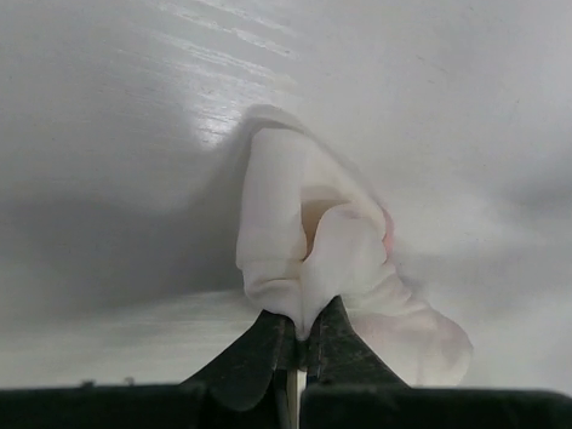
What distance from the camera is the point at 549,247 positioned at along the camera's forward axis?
235mm

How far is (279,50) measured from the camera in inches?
4.58

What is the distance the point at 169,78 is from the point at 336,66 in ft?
0.14

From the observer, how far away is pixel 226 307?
15.3 cm

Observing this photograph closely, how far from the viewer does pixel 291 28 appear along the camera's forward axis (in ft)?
0.38

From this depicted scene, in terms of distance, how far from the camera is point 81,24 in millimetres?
96

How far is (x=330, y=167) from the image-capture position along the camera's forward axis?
0.14 meters

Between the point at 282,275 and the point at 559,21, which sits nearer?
the point at 282,275

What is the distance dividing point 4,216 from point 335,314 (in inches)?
3.04

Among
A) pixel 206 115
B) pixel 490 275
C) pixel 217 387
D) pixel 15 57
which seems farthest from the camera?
pixel 490 275

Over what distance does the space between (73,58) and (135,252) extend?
0.05 m

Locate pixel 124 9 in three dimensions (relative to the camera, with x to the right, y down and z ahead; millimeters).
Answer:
(-31, -40, 98)

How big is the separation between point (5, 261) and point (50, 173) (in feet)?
0.08

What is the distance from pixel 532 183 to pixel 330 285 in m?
0.12

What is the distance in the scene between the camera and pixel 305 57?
12.0 centimetres

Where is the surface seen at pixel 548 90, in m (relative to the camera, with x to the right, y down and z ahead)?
(0.096, -0.046, 0.168)

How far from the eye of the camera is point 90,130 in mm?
107

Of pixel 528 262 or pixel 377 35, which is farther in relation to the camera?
pixel 528 262

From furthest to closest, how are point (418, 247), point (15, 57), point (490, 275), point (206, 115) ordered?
point (490, 275) > point (418, 247) > point (206, 115) > point (15, 57)

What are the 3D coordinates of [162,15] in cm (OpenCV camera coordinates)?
(-2.5, -4.0, 10.1)

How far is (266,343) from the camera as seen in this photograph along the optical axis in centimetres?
9.7

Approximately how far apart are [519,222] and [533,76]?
0.238ft

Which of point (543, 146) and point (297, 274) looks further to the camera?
point (543, 146)
